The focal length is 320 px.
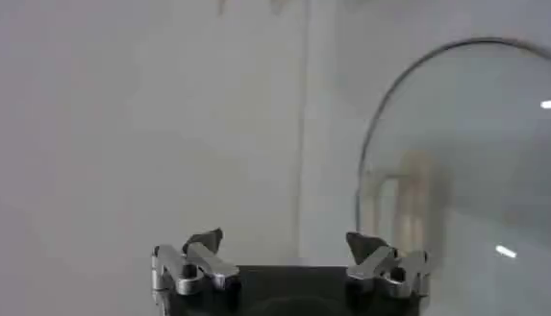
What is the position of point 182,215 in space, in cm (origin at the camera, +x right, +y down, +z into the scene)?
(-19.1, 11.8, 64.5)

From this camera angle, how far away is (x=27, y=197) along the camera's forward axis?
0.575m

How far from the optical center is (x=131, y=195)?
616 millimetres

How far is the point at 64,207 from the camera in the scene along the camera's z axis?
592 mm

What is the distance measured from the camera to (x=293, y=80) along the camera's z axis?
2.143 ft

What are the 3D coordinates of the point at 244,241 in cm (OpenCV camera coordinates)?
(-6.7, 18.0, 68.3)

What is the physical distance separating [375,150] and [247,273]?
0.872 ft

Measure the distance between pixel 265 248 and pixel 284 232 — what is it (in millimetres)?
52

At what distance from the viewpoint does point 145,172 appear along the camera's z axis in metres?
0.616

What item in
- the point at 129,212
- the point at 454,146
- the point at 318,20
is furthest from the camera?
the point at 129,212

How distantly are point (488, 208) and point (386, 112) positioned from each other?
0.153m

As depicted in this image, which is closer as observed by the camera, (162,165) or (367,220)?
(367,220)

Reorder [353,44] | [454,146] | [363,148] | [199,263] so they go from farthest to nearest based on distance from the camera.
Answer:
[353,44] > [363,148] > [454,146] > [199,263]

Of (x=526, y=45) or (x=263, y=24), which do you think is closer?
(x=526, y=45)

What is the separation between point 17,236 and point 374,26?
0.704 metres

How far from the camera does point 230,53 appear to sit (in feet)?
2.028

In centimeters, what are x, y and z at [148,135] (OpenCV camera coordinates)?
(-24.6, -4.3, 60.7)

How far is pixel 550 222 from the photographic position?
181mm

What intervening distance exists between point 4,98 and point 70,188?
0.628 ft

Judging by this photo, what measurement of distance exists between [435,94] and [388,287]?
200 millimetres

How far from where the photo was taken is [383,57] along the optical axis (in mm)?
352

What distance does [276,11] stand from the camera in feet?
2.052

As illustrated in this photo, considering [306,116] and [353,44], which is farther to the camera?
[306,116]
